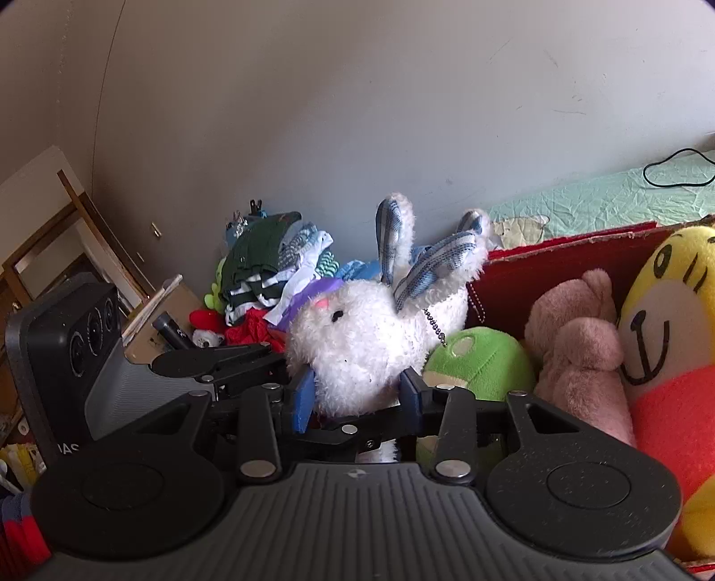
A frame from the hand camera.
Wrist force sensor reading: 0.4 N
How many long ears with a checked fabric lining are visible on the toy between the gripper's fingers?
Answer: Two such ears are visible.
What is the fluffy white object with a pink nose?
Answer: A plush rabbit.
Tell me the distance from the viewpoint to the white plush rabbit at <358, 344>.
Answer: From where the picture was taken, the white plush rabbit at <358, 344> is about 0.133 m away.
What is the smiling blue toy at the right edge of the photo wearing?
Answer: The smiling toy is yellow, not blue; its lower part is red.
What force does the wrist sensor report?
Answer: 0.4 N.
